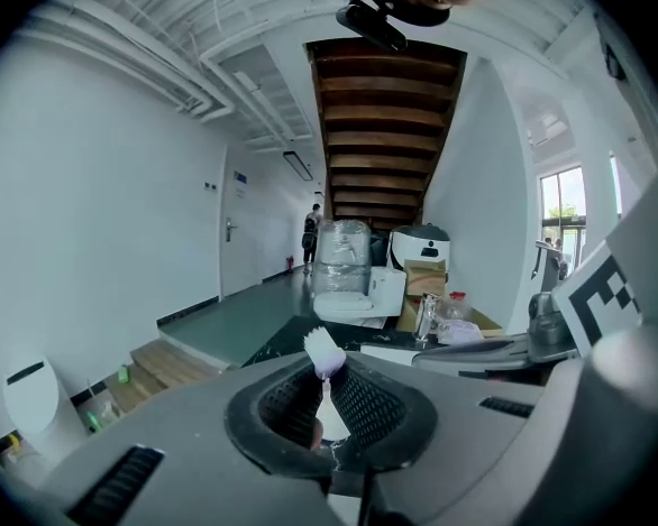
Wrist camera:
Out of the point at 257,280 and the point at 378,214, closest to the camera is the point at 378,214.
The image puts the point at 376,252 at a depth of 7.8 ft.
In camera coordinates, the point at 445,165 has a depth of 5.6 ft.
The distance between the lens and the point at 345,295 is 4.7 ft.
The point at 376,252 and the point at 446,153 sit about 5.3 ft from each other.
The point at 345,295 and the point at 445,165 sit about 6.6 ft from each other.
